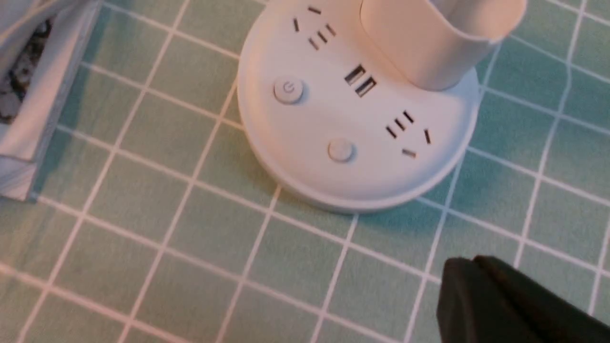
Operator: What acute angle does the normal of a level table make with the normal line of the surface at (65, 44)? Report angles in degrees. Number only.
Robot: 4
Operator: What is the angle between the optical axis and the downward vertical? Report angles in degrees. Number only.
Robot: 13
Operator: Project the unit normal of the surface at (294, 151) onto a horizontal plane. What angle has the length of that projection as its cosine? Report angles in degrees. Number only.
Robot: 82
